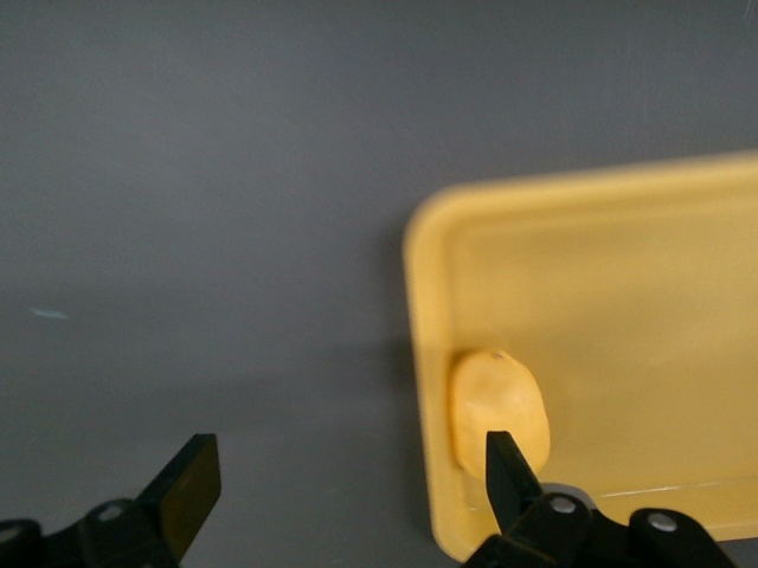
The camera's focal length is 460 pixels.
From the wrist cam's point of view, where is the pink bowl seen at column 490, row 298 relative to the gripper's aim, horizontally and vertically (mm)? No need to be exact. This photo doesn't show any pink bowl.
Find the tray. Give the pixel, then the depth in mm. column 616, row 273, 303 mm
